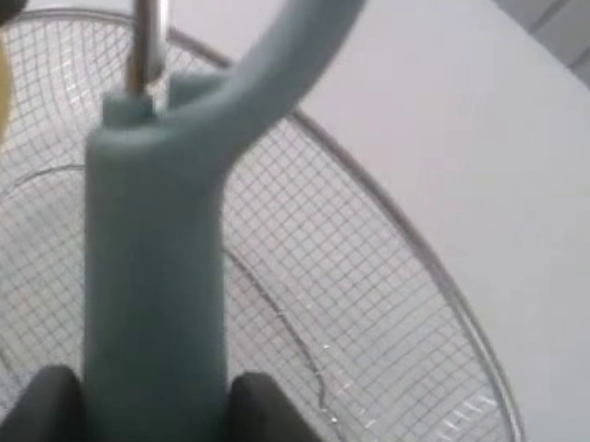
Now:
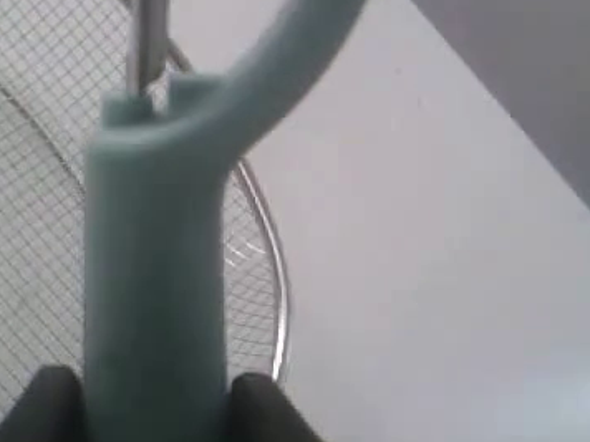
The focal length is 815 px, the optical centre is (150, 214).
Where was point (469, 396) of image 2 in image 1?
out of view
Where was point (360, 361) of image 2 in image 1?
out of view
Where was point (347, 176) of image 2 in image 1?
[572, 316]
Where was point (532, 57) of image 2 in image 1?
out of view
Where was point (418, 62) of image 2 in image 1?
out of view
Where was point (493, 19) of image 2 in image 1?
out of view
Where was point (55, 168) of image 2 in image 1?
[273, 321]
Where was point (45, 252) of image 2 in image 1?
hidden
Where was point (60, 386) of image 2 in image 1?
on the gripper
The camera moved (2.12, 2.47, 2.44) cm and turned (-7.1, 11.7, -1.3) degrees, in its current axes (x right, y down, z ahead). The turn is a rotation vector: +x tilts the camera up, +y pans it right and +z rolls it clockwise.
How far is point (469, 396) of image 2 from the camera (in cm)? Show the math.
Same point in image 1: out of view, so can't triangulate
Depth ~ 46.0 cm
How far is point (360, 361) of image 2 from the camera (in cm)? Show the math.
Same point in image 1: out of view, so can't triangulate
Depth ~ 43.2 cm
